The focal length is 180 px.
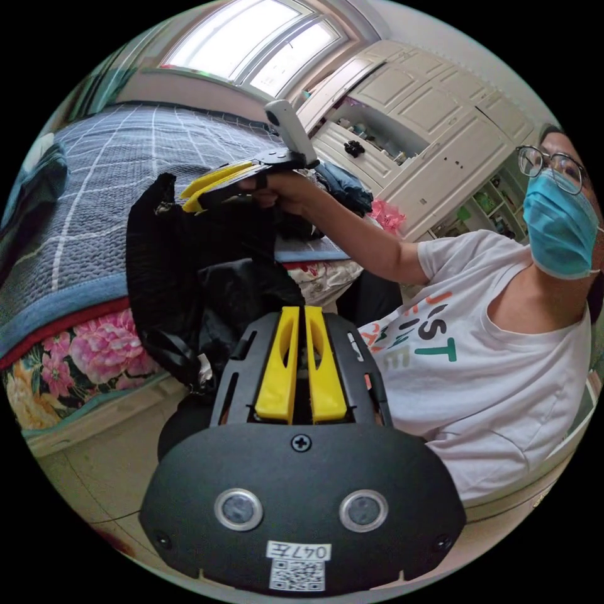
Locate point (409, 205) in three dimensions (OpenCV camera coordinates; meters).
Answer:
(0.843, -0.816, 1.149)

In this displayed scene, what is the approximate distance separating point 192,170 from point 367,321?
0.735 metres

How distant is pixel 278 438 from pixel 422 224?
5.313ft

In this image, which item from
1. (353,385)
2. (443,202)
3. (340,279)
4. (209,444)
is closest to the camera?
(209,444)

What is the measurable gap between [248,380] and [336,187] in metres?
0.899

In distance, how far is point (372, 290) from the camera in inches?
25.09

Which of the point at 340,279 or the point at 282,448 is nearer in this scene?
the point at 282,448

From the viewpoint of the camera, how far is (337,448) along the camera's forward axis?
4.5 centimetres

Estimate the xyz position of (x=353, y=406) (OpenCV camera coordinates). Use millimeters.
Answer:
(19, 40, 63)

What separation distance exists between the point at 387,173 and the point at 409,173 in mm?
193

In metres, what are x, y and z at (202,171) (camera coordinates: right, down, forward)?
(-0.304, -0.399, 0.379)

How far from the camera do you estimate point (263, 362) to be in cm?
7.9

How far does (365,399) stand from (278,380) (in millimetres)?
38

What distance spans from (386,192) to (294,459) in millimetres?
1678

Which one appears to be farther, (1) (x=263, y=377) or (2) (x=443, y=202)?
(2) (x=443, y=202)

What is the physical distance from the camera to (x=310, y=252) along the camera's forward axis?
1.558 ft

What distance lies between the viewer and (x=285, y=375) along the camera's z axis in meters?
0.075

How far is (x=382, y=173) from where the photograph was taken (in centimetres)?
118.5

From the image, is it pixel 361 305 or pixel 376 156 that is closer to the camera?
pixel 361 305

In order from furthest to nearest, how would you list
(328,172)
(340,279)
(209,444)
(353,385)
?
1. (328,172)
2. (340,279)
3. (353,385)
4. (209,444)

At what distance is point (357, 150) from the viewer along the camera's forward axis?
46.16 inches

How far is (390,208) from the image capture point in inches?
45.86

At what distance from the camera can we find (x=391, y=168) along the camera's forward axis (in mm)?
1126
